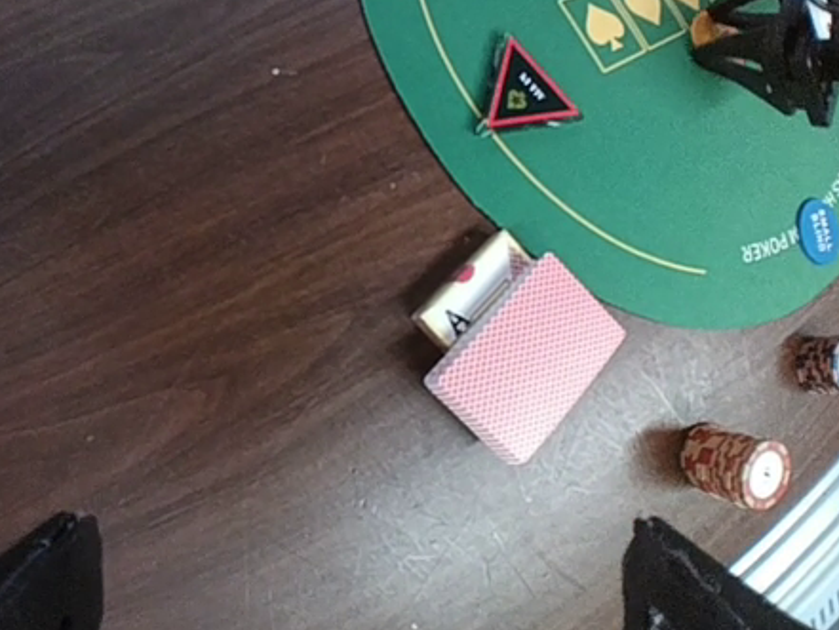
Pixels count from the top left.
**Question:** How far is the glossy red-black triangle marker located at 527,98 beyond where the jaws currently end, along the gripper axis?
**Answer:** 29.2 centimeters

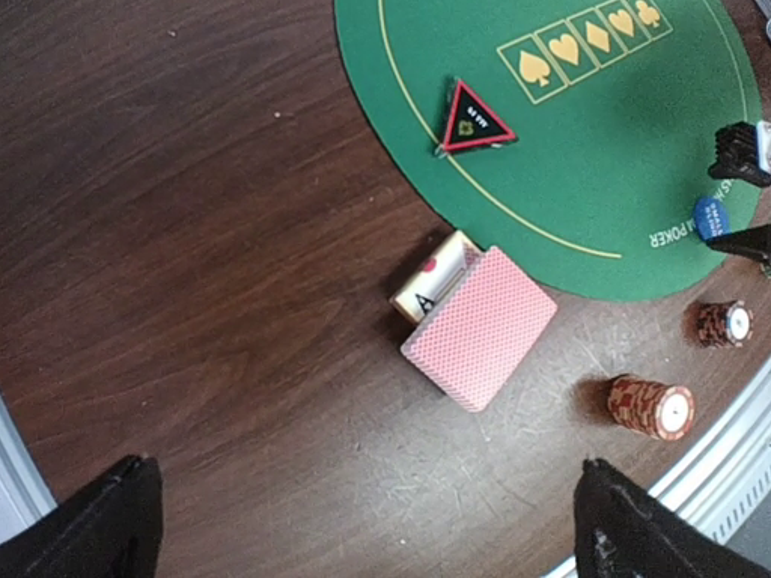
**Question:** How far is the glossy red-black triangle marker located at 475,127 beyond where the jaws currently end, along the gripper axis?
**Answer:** 30.1 centimeters

